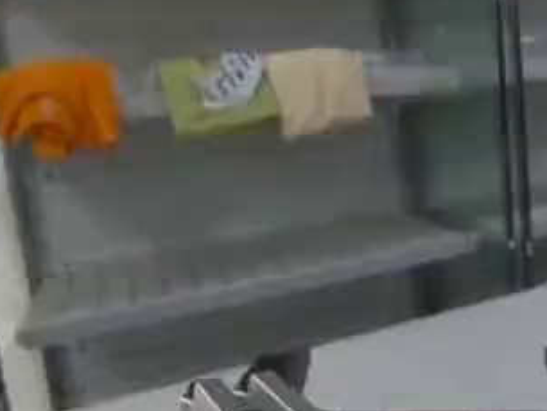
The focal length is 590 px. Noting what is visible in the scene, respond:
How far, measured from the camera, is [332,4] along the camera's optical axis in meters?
1.551

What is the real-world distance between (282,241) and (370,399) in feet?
3.007

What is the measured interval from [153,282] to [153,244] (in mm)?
260

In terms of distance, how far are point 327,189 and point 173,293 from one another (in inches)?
22.28

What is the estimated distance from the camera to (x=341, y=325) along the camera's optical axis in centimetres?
157.5

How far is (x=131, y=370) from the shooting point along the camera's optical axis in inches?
58.14

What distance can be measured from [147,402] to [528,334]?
38.2 cm

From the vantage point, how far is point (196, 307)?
1131mm

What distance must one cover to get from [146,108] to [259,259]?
0.392m

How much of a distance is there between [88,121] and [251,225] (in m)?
0.568

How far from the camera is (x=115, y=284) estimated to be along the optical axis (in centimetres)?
126.0

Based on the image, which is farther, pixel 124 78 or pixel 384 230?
pixel 384 230

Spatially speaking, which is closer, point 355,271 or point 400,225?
point 355,271

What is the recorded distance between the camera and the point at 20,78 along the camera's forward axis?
3.439 ft

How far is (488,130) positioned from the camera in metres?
1.194

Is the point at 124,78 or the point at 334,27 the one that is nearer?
the point at 124,78

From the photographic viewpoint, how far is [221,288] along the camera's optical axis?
45.15 inches

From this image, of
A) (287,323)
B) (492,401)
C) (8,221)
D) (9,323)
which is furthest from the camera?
(287,323)

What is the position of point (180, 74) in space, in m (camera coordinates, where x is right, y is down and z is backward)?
(-0.158, -0.232, -1.106)

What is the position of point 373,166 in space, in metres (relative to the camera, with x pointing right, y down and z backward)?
(0.275, -0.107, -1.590)

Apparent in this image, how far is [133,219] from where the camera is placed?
1471 mm

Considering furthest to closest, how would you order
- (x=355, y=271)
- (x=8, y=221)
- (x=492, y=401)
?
(x=8, y=221) > (x=355, y=271) > (x=492, y=401)

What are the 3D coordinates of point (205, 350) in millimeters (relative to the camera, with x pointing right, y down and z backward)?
(-158, 357, -1507)
